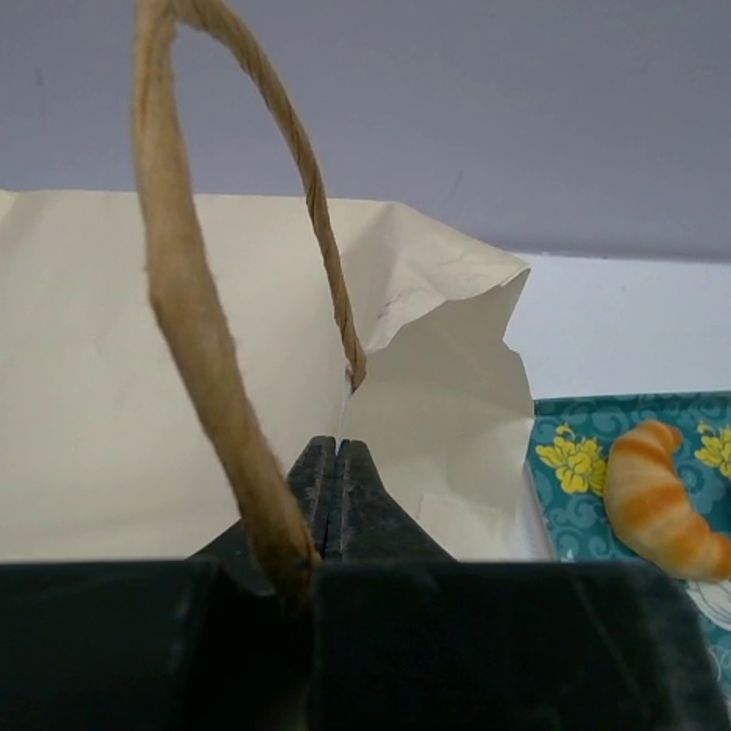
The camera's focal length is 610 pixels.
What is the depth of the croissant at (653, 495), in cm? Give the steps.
True size ~ 10.2 cm
Opposite edges: (622, 436), (697, 579)
Apparent size = sqrt((697 - 622)**2 + (579 - 436)**2) = 161 px
Distance = focal length * true size / apparent size = 610 * 10.2 / 161 = 38.6 cm
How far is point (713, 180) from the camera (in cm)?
52.2
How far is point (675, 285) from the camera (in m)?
0.57
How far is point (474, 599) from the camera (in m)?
0.03
